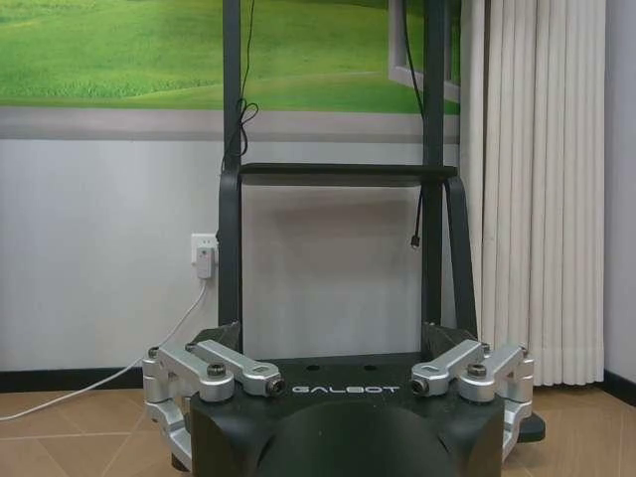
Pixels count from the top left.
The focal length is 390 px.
what depth is point (488, 212) at
[a] 100 centimetres
[b] 165 centimetres
Answer: a
Is point (312, 45) out past 50 centimetres from the camera?
[a] No
[b] Yes
Answer: b
What's the camera's distance to point (95, 82)?
[a] 158 centimetres
[b] 103 centimetres
Answer: b
From this vantage point, how far off is point (47, 124)?
[a] 102 centimetres
[b] 178 centimetres
Answer: a
I'd like the distance from the camera to point (65, 212).
[a] 181 centimetres
[b] 104 centimetres
[c] 313 centimetres
Answer: b
Find the depth of point (122, 133).
[a] 64 centimetres
[b] 104 centimetres
Answer: b
